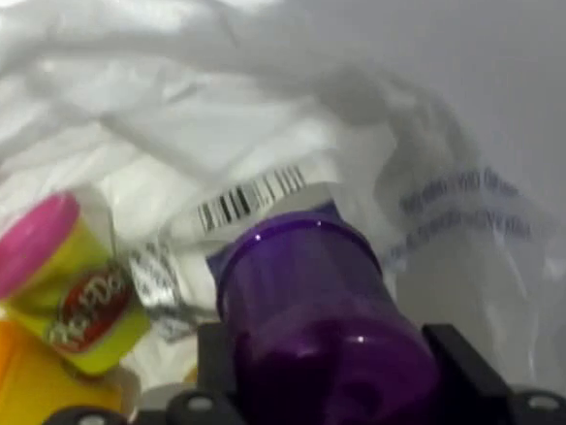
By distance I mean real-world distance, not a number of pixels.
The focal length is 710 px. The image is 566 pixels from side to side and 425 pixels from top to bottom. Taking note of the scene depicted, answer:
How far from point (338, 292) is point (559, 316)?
14.5 centimetres

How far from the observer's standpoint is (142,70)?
0.22 meters

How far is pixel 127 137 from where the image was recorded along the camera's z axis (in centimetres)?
25.7

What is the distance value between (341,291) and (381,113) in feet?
0.39

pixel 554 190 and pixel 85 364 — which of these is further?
pixel 554 190

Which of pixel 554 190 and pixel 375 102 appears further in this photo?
pixel 554 190

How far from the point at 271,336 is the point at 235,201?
0.11 meters

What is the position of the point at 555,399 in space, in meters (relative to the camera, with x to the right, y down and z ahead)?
(0.048, 0.033, 0.131)

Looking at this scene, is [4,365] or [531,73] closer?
[4,365]

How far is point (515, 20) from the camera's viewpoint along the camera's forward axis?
293mm

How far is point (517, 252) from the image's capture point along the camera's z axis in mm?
251

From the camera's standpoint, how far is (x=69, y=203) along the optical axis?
252mm

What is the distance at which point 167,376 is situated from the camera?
0.967 feet

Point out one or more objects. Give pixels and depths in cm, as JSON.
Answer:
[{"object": "purple cup", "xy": [317, 374], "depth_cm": 14.7}, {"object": "plastic bag", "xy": [120, 62], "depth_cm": 21.9}]

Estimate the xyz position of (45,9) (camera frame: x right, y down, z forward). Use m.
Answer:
(-0.071, -0.060, 0.210)

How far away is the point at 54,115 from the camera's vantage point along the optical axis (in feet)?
0.74

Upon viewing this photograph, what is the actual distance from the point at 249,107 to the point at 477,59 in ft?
0.32

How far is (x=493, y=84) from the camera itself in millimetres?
298
